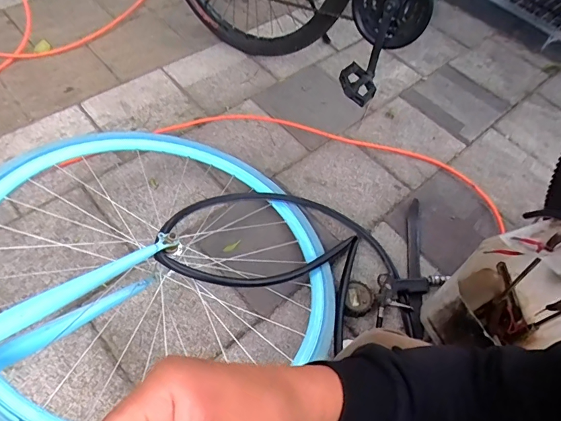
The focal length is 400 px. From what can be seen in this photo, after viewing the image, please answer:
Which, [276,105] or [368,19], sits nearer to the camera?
[368,19]

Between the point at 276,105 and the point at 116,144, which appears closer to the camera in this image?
the point at 116,144

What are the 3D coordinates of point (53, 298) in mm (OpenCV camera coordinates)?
(-326, 126, 570)

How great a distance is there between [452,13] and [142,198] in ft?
2.321

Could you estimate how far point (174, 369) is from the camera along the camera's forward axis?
23.0 centimetres

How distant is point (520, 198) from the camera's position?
0.992 metres

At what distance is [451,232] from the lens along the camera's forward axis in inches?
36.43

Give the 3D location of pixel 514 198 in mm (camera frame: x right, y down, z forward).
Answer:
(587, -31, 993)

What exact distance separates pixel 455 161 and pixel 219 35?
30.80 inches

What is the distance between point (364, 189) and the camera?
96.4 cm

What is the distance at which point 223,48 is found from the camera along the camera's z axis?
47.33 inches

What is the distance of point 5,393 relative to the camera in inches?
19.56

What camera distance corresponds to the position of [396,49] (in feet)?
3.112

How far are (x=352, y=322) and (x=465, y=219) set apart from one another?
1.321ft

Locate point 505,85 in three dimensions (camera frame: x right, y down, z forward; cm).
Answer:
(60.6, -33.6, 106.8)

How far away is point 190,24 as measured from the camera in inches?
48.99

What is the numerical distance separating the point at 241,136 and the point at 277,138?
0.095 metres

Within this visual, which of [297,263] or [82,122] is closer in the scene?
[297,263]

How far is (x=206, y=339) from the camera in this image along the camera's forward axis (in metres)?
0.755

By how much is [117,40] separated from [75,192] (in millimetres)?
540

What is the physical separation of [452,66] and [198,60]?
69.4 cm

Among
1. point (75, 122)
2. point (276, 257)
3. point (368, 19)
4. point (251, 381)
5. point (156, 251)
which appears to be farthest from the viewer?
point (75, 122)

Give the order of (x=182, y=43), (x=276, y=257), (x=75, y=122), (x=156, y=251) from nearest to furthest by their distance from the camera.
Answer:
(x=156, y=251)
(x=276, y=257)
(x=75, y=122)
(x=182, y=43)
